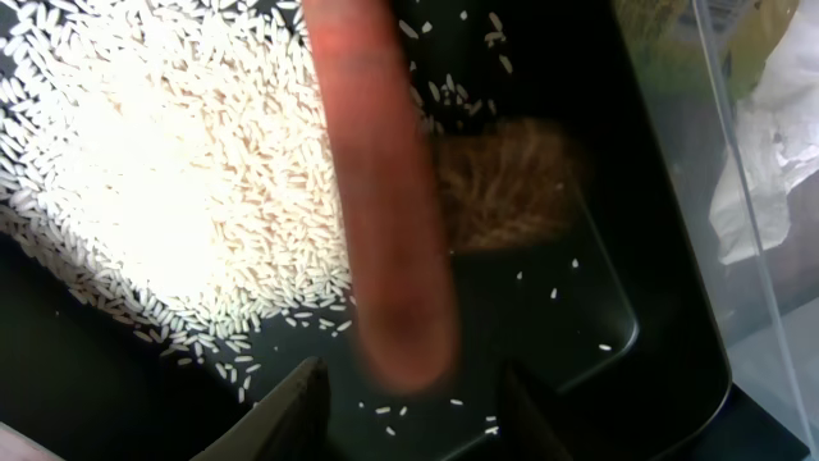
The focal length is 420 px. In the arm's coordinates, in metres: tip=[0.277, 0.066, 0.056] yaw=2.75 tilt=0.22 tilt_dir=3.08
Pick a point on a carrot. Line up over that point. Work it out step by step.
Carrot: pixel (393, 228)
Where the gripper would land: (373, 256)
Error right in the image ~ 0.005 m
Error up in the image ~ 0.017 m
Image right, in the arm's axes = (cos(yaw), sin(yaw)) = (cos(2.75), sin(2.75)) = (-0.924, 0.382)
Image up, in the arm's axes = (-sin(yaw), cos(yaw)) = (-0.382, -0.924)
Move = error right * image right + error up * image up = 0.005 * (-0.924, 0.382) + 0.017 * (-0.382, -0.924) = (-0.011, -0.014) m
Goal = tip + move = (0.277, 0.066) + (-0.011, -0.014) = (0.266, 0.052) m
Distance to move = sqrt((-0.011)**2 + (-0.014)**2) = 0.018 m
Lined up to begin with (within 0.02 m)? 0.018 < 0.02, so yes
